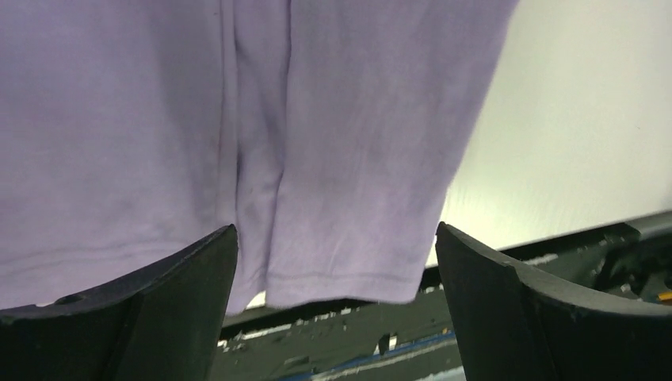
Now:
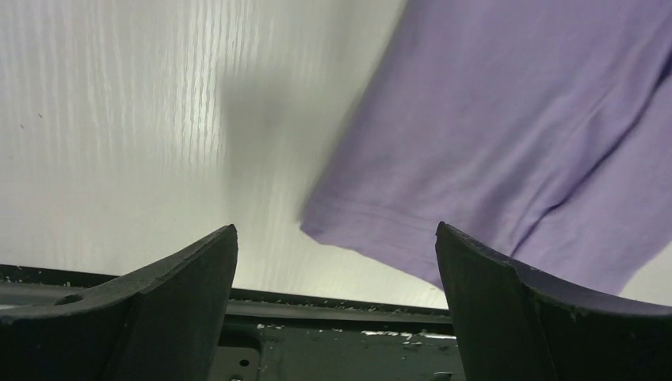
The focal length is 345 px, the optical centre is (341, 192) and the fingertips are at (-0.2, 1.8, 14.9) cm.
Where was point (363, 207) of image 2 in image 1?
[25, 262]
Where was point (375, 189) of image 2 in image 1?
[20, 238]
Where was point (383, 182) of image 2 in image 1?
[23, 227]
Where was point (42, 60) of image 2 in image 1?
out of view
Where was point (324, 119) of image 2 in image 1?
out of view
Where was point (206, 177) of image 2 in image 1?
out of view
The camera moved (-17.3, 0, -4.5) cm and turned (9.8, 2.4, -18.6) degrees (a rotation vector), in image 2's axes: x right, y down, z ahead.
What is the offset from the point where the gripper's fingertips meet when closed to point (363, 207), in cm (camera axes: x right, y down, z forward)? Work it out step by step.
In image 1: (25, 262)
Lens distortion: small
Corrected for the turn = (25, 262) rotated by (-9.8, -2.4, 18.6) degrees = (-27, 213)
Parallax in x = -27 − 363 = -390 px
Pixels from centre = -27 − 341 = -368 px
Depth = (focal length × move right − pixels from centre × move ahead) ÷ parallax = (345 × (-17.3) − (-368) × (-4.5)) ÷ (-390) = (-5968.5 − 1656) ÷ (-390) = -7624.5 ÷ (-390) = 19.6 cm
Right of the camera = (x − centre x) × depth ÷ focal length = (363 − 341) × 19.6 ÷ 345 = 1.2 cm
Down from the camera = (y − centre y) × depth ÷ focal length = (207 − 192) × 19.6 ÷ 345 = 0.9 cm
From the fingertips = (right, down, depth) − fingertips = (1.2, 0.9, 19.6) − (-0.2, 1.8, 14.9) = (1.4, -0.9, 4.7) cm
Between the fingers? no
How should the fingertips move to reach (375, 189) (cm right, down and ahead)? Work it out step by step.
In image 1: (20, 238)
Lens distortion: small
Corrected for the turn = (20, 238) rotated by (-9.8, -2.4, 18.6) degrees = (-19, 187)
Parallax in x = -19 − 375 = -394 px
Pixels from centre = -19 − 341 = -360 px
Depth = (focal length × move right − pixels from centre × move ahead) ÷ parallax = (345 × (-17.3) − (-360) × (-4.5)) ÷ (-394) = (-5968.5 − 1620) ÷ (-394) = -7588.5 ÷ (-394) = 19.3 cm
Right of the camera = (x − centre x) × depth ÷ focal length = (375 − 341) × 19.3 ÷ 345 = 1.9 cm
Down from the camera = (y − centre y) × depth ÷ focal length = (189 − 192) × 19.3 ÷ 345 = -0.2 cm
From the fingertips = (right, down, depth) − fingertips = (1.9, -0.2, 19.3) − (-0.2, 1.8, 14.9) = (2.1, -2.0, 4.4) cm
Between the fingers? no
